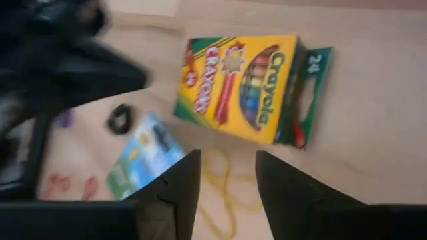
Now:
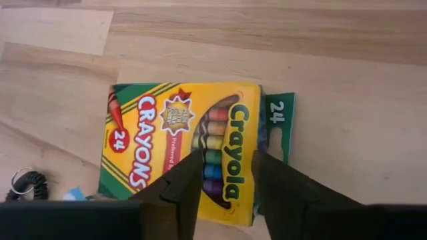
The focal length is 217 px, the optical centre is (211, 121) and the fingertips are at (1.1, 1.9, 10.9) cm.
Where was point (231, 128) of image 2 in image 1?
[270, 71]
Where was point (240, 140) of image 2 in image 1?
[275, 80]
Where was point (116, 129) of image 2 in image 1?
[189, 71]
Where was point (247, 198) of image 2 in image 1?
[273, 124]
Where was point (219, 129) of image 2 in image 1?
[261, 71]
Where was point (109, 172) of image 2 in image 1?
[181, 101]
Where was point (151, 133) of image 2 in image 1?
[213, 73]
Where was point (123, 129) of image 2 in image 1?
[195, 70]
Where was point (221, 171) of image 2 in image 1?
[257, 103]
